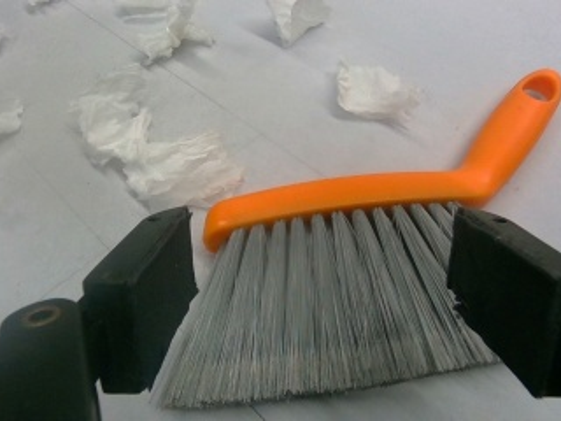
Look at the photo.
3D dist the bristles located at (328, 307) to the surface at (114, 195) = 11.2 centimeters
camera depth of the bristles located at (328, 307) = 12.5 centimeters
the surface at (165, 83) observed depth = 22.2 centimeters
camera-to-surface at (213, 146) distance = 18.7 centimeters
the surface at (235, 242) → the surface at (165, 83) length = 12.2 centimeters
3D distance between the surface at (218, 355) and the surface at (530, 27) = 28.5 centimeters
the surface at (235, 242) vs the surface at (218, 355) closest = The surface at (218, 355)
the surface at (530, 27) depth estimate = 25.2 centimeters
